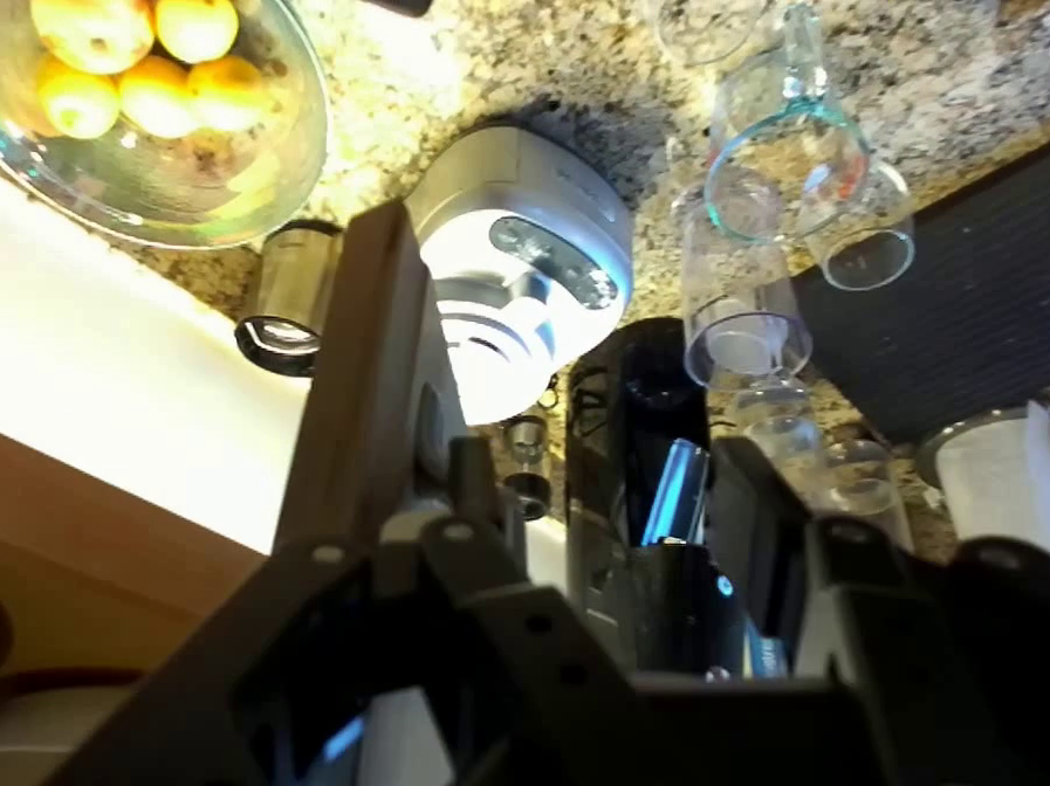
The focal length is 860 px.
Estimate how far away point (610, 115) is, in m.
0.734
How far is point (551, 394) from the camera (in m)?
1.006
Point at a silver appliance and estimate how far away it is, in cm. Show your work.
Position in the image: (519, 212)
Edge pixels: (496, 126), (561, 368)
Size in pixels = sqrt((561 - 496)^2 + (368 - 126)^2) = 251 px
Actual size: about 21.6 cm
Distance from the camera = focal length * actual size / size in pixels = 860 * 21.6 / 251 = 74.0 cm
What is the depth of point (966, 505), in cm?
97.1
